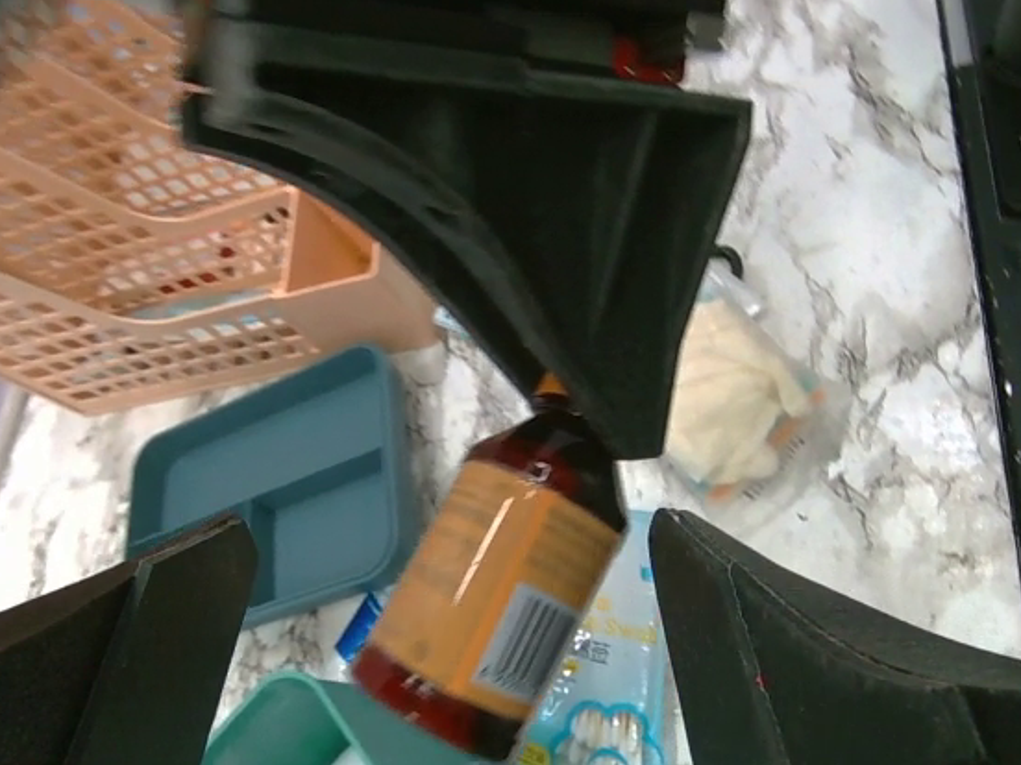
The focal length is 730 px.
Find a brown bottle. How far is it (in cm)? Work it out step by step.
Position in the image: (461, 655)
Endpoints: (422, 727), (586, 423)
Size in pixels = √((586 - 422)² + (727 - 423)²) = 345 px
True size ≈ 7.6 cm
Depth = focal length · true size / size in pixels = 730 · 7.6 / 345 = 16.1 cm
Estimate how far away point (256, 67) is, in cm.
10.2
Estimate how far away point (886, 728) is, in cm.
6.5
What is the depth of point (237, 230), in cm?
57.8
